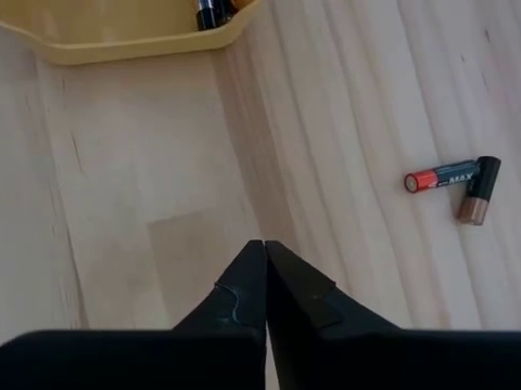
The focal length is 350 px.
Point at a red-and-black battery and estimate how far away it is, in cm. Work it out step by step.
Pixel: (458, 172)
Opposite edges: (404, 184), (479, 168)
Span in pixels = √((479 - 404)² + (184 - 168)²) = 77 px
Actual span ≈ 5.3 cm
Depth = focal length · actual span / span in pixels = 350 · 5.3 / 77 = 24.1 cm
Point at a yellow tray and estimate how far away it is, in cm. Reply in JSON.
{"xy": [79, 31], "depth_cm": 22.4}
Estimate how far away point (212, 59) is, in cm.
23.6
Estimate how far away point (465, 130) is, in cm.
25.5
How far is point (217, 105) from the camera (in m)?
0.233
